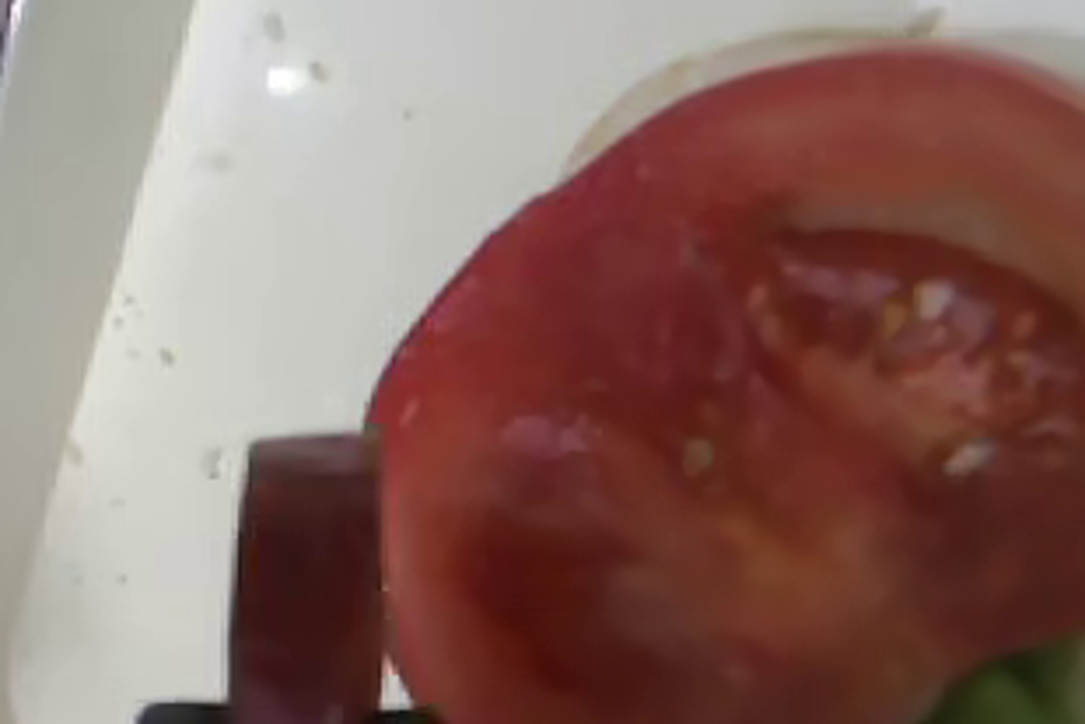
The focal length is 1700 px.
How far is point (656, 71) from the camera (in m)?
0.192
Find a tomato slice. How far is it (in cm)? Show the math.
Location: (866, 379)
Edge pixels: (626, 138), (953, 676)
Span in the image = sqrt((953 - 626)^2 + (676 - 138)^2) = 630 px
True span: about 5.9 cm
Distance from the camera = focal length * true span / span in the image = 1700 * 5.9 / 630 = 15.9 cm
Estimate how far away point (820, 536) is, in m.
0.162
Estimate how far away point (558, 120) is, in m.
0.200
